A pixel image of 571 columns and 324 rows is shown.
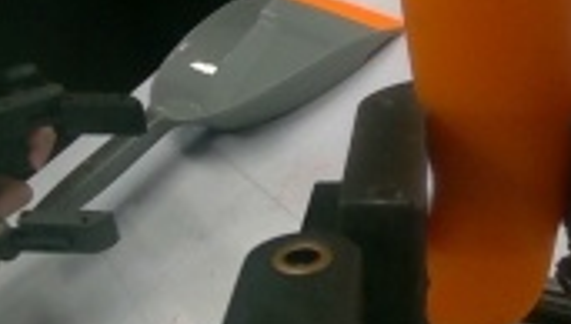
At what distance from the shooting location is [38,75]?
420 mm

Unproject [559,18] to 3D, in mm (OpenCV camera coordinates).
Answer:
(31, -16, 79)

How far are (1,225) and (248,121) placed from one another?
0.571 ft

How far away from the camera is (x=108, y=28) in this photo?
1040 millimetres

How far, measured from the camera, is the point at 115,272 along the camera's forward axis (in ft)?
1.552

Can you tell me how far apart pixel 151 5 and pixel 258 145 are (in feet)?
2.082

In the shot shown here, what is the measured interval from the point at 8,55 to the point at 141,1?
7.04 inches

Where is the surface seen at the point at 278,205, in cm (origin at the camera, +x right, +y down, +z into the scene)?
(-0.2, 2.4, 41.8)

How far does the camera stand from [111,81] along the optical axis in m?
1.065

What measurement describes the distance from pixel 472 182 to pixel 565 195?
1.4cm

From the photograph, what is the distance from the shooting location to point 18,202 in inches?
16.76

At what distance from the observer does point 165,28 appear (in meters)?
1.068

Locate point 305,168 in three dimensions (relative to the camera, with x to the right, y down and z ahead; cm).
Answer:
(1.3, 0.3, 42.5)

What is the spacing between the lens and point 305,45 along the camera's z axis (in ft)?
1.721

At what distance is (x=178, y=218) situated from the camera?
1.556 ft

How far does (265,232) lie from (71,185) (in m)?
0.178

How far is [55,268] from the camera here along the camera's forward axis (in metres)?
0.521

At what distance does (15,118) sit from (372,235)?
0.349 m
